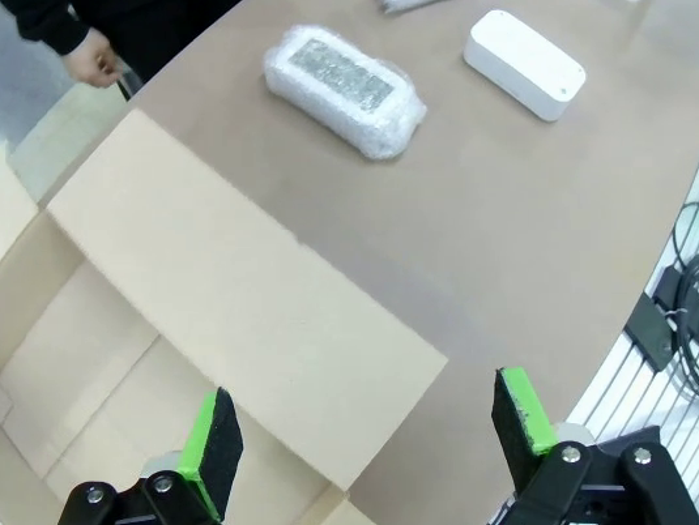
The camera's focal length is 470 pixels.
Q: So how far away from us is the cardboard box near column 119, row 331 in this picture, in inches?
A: Estimated at 17.3 in.
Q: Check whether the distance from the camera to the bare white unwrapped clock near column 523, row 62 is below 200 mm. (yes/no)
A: no
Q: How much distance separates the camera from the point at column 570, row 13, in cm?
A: Approximately 54.1 cm.
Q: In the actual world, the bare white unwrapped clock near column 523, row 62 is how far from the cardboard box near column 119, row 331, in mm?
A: Roughly 514 mm.
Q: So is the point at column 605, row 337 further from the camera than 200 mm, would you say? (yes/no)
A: yes
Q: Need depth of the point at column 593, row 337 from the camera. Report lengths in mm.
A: About 442 mm from the camera.
